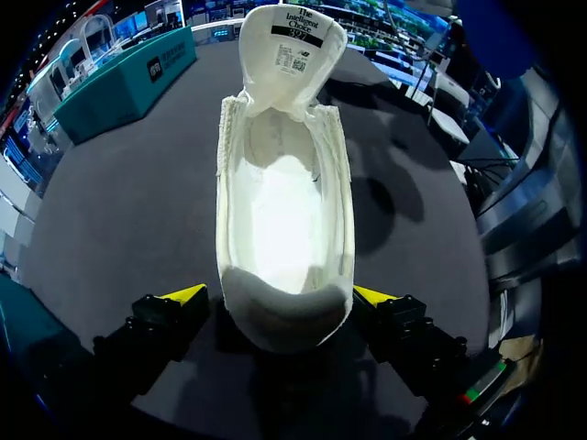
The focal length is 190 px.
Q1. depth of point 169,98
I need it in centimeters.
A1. 29.9

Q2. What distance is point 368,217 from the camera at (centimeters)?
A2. 20.1

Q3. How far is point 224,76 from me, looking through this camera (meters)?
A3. 0.337

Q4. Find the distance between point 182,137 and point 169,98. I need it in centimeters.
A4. 17.8

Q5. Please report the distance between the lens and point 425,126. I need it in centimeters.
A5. 30.7

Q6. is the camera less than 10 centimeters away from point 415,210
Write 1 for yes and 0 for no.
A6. 0

